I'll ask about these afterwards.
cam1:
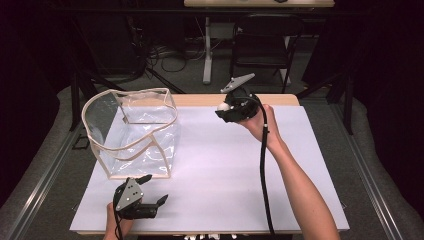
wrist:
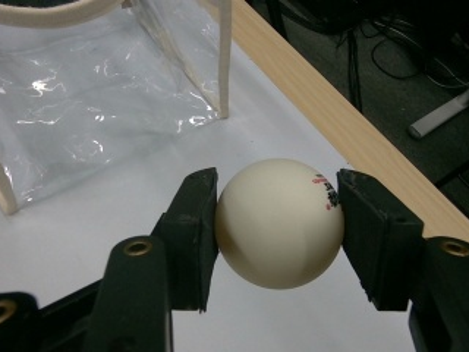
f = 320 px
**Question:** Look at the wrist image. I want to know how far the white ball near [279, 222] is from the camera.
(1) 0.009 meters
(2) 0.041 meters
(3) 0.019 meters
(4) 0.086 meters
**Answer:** (4)

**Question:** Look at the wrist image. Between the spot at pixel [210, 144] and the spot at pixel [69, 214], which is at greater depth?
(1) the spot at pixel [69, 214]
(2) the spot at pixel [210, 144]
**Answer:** (2)

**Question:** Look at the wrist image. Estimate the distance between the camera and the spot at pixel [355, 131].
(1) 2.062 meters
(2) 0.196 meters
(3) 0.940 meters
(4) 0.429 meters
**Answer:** (4)

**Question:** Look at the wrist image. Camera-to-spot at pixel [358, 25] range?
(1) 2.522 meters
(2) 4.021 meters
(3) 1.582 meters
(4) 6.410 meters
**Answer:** (3)

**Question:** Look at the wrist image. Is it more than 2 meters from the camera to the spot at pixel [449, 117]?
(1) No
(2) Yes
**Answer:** (1)

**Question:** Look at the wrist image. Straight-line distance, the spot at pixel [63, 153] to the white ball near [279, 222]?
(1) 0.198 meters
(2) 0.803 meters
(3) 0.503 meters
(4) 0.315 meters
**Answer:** (4)

